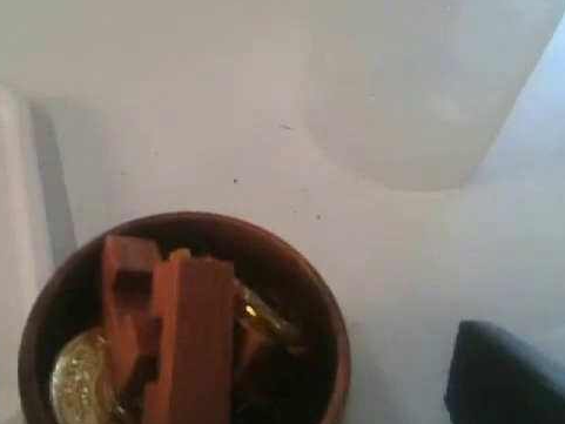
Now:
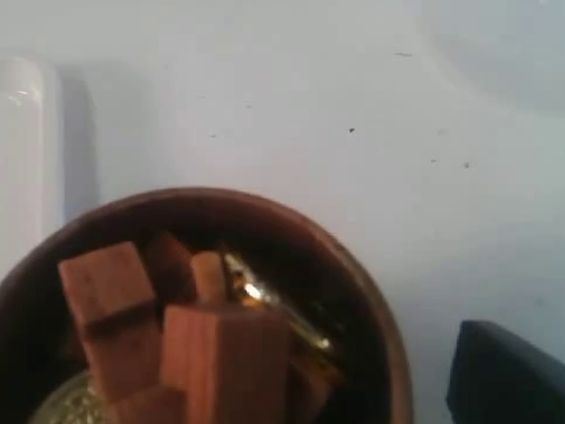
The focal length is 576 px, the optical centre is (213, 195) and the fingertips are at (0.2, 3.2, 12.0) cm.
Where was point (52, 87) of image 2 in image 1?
[24, 115]
